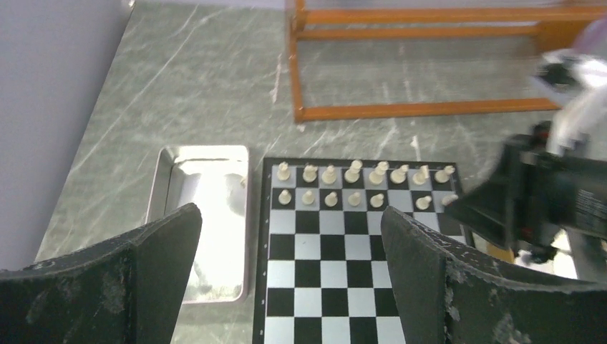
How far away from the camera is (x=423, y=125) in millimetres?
495

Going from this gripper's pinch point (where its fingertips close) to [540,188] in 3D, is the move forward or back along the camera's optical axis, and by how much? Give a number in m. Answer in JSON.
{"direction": "forward", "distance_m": 0.082}

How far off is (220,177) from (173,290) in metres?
0.324

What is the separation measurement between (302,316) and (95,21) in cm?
56.6

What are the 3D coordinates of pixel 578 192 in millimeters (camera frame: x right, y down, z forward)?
(199, 13, 220)

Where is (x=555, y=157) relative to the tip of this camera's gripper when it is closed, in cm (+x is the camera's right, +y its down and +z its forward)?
(19.1, -3.0, 7.4)

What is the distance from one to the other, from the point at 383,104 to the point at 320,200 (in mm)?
207

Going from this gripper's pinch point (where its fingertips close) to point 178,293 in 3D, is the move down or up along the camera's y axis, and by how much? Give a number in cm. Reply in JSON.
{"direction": "down", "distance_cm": 3.0}

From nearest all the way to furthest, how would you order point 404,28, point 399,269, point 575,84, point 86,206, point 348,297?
1. point 399,269
2. point 575,84
3. point 348,297
4. point 86,206
5. point 404,28

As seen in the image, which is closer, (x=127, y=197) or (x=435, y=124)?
(x=127, y=197)

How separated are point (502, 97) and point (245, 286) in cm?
51.8

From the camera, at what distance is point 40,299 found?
5.8 cm

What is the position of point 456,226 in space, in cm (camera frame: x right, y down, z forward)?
(20.4, 7.0, 40.8)

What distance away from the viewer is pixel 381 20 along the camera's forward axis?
367mm

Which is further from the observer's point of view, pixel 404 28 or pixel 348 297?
pixel 404 28

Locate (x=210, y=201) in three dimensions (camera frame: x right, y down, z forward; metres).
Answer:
(-0.124, 0.037, 0.417)

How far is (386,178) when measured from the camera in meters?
0.433

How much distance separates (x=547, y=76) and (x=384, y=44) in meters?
0.381

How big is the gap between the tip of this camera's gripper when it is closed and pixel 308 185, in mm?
272

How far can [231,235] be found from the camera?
400mm

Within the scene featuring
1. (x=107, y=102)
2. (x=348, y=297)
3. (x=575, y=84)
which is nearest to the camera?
(x=575, y=84)

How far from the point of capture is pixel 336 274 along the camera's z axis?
0.373 metres

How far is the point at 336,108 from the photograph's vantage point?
1.545 ft

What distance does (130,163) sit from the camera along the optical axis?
0.438 meters

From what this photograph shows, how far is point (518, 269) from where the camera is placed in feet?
0.250

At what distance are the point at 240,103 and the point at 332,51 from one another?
0.194 meters

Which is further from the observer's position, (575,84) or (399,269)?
(575,84)
